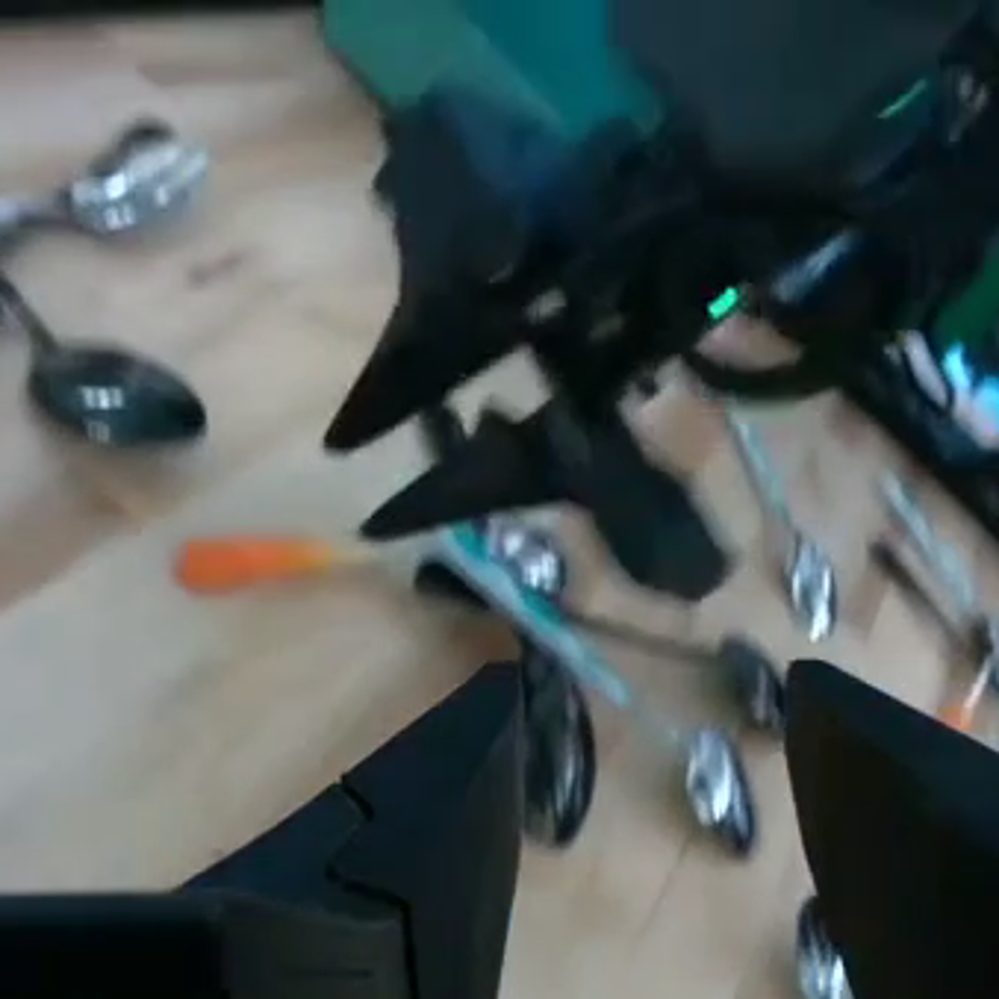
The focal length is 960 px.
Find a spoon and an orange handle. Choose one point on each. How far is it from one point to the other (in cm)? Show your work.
Spoon: at (104, 393), depth ≈ 31.0 cm
Orange handle: at (222, 564), depth ≈ 31.9 cm
Difference in the image plane ≈ 6.6 cm
Depth difference = 31.9 − 31.0 = 0.9 cm
Total distance = √(difference in the image plane² + depth difference²) = √(6.6² + 0.9²) = 6.7 cm
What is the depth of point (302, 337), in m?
0.405
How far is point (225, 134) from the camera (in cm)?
45.1
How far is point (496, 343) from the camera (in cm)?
32.5
